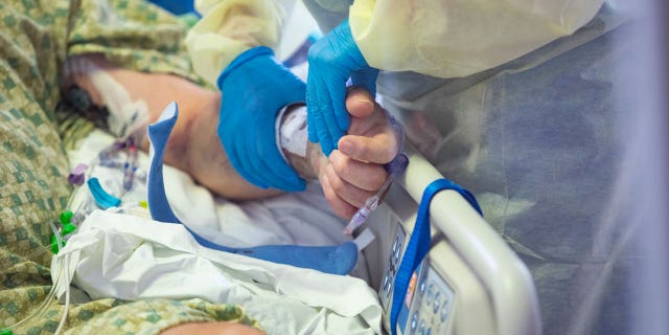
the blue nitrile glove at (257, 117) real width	8 centimeters
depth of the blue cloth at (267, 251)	90 centimeters
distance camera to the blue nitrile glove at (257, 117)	97 centimeters
